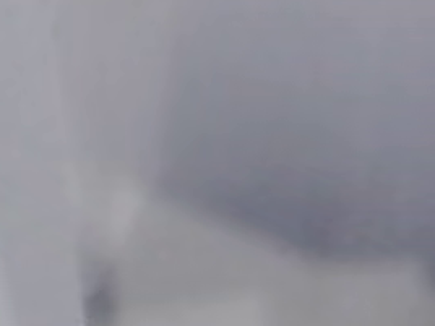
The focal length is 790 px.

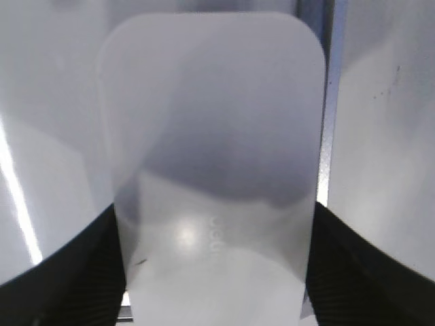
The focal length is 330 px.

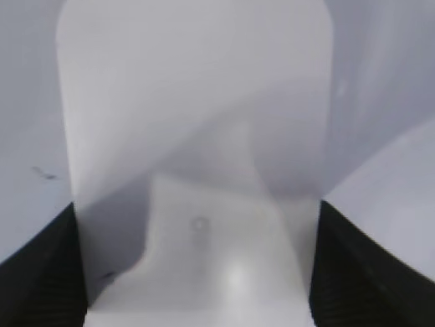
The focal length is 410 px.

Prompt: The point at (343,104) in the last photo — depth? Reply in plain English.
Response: The point at (343,104) in the last photo sits about 0.147 m away.

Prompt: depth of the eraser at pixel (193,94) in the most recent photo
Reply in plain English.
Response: 0.099 m or so.

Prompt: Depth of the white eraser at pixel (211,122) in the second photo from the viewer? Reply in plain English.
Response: The depth is 0.092 m.

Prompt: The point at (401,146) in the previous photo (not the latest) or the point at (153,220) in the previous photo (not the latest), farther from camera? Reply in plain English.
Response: The more distant is the point at (401,146) in the previous photo (not the latest).

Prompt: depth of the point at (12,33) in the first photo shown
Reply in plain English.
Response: 0.158 m.

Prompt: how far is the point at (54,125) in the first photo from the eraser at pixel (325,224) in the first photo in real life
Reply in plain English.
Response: It's about 0.078 m.

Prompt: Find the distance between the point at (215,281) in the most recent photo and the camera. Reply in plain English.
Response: Somewhere near 0.116 m.

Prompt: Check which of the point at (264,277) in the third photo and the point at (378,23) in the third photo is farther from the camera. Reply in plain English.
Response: It's the point at (378,23) in the third photo.

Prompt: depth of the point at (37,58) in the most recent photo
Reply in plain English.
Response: It's about 0.131 m away.

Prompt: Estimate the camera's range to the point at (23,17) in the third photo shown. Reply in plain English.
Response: 0.126 m from the camera.

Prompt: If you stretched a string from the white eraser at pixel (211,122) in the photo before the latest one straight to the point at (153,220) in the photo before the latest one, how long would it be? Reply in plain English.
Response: Roughly 0.035 m.

